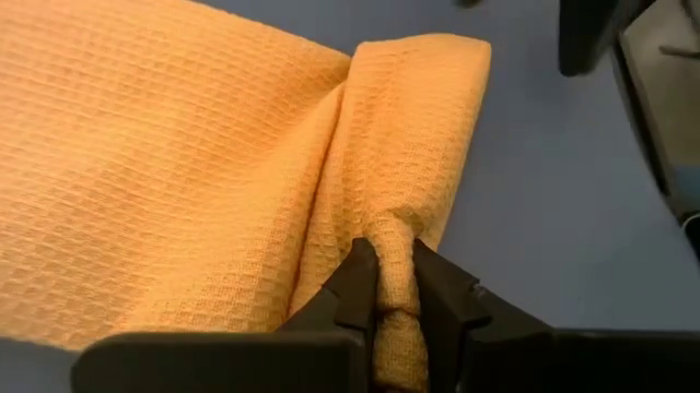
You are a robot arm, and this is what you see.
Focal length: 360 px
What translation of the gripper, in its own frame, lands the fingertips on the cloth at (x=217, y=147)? left: 56 millimetres, up: 31 millimetres and forward: 21 millimetres
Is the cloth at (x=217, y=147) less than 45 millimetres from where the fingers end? no
